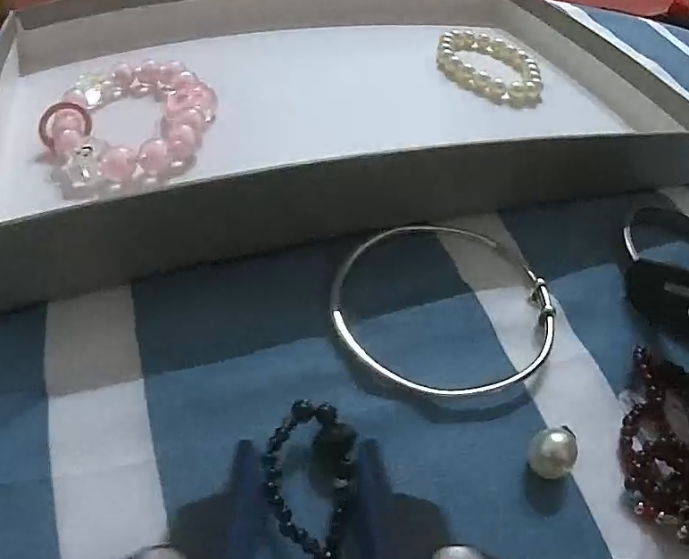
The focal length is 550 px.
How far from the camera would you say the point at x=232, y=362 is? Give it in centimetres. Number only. 14.4
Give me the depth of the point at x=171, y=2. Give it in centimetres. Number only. 27.8
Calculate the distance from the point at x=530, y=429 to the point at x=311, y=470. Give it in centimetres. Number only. 6.1
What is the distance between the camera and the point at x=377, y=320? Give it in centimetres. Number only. 16.0
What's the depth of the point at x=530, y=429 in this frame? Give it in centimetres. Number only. 14.0
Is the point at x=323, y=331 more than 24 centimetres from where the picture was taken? no
